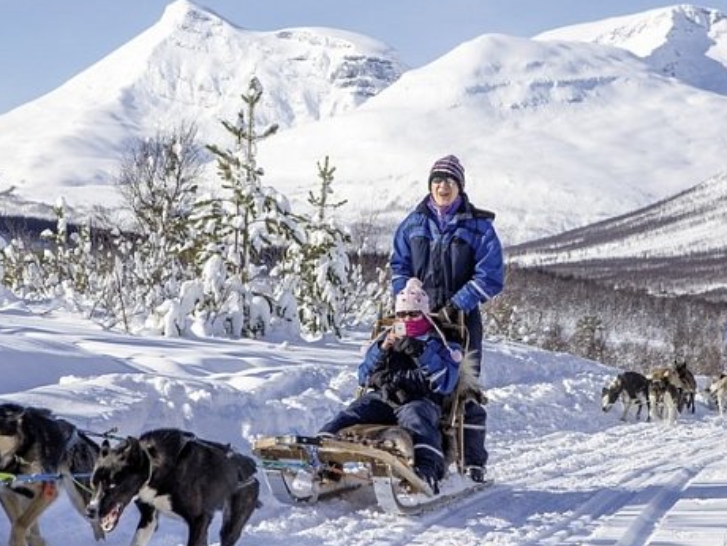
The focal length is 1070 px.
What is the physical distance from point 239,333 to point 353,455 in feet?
52.5

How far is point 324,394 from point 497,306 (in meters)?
45.3

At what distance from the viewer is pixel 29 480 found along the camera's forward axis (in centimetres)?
566

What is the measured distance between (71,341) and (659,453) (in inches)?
368

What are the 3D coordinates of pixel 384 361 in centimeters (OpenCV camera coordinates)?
(16, 68, 823)

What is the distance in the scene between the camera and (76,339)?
17.1 metres

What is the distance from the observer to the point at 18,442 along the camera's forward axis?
582cm

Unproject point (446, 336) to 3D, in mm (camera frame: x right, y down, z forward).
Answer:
(642, 489, 8309)

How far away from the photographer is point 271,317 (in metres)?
23.8

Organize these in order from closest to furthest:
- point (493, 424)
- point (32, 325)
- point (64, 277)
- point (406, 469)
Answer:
point (406, 469) < point (493, 424) < point (32, 325) < point (64, 277)

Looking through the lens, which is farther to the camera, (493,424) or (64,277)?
(64,277)

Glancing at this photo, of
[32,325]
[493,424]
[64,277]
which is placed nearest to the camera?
[493,424]

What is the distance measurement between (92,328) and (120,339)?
4280 millimetres

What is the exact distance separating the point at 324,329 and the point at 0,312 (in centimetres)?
844

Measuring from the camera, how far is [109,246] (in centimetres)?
3633

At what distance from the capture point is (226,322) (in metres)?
23.1

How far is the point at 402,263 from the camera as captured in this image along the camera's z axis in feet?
28.9

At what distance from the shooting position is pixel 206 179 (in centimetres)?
2959

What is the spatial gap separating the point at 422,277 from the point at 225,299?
48.9 feet

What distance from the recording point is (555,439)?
40.5 ft

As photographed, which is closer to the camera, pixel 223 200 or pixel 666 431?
pixel 666 431

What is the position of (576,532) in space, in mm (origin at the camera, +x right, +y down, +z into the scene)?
(1362, 1661, 6941)

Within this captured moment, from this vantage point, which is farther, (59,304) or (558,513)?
(59,304)
